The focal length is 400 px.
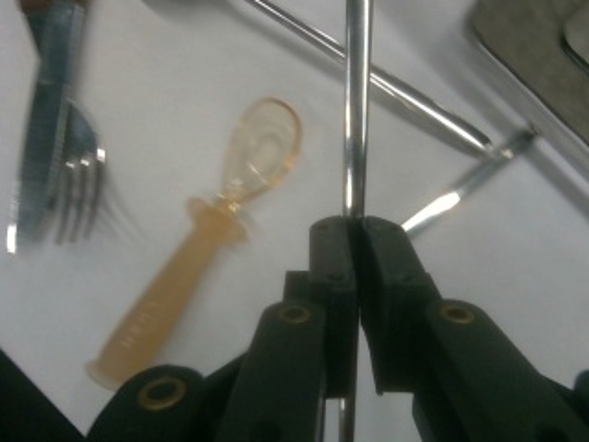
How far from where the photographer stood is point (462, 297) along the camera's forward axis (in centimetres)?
16.6

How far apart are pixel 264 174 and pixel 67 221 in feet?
0.284

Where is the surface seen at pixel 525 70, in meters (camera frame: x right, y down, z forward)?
(0.100, -0.065, 0.167)

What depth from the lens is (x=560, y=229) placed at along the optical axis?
166 millimetres

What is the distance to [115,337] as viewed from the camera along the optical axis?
0.550 ft

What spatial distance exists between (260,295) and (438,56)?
0.132 metres

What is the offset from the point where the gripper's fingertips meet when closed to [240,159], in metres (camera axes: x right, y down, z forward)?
(-0.039, -0.033, 0.064)

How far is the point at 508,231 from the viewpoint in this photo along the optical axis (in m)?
0.167

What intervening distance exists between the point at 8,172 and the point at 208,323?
0.109m

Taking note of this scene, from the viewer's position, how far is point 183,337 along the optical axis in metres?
0.171

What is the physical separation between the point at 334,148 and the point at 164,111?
7.6cm

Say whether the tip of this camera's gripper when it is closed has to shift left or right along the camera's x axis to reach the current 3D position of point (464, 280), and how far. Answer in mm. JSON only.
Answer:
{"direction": "right", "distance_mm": 57}

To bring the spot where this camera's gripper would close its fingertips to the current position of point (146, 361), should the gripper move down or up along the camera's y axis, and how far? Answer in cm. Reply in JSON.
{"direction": "down", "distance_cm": 5.0}

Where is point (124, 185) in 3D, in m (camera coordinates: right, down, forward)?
(-0.073, -0.016, 0.177)

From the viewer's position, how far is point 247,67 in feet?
0.585

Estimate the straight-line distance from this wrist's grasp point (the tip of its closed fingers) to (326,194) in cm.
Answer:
6.3

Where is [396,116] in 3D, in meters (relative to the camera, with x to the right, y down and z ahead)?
(0.045, -0.046, 0.174)

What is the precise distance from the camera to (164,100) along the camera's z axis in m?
0.179

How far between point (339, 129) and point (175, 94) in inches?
2.90

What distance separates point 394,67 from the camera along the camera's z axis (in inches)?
6.90

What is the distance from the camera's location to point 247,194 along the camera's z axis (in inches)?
6.79

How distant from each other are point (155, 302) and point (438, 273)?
0.380 ft
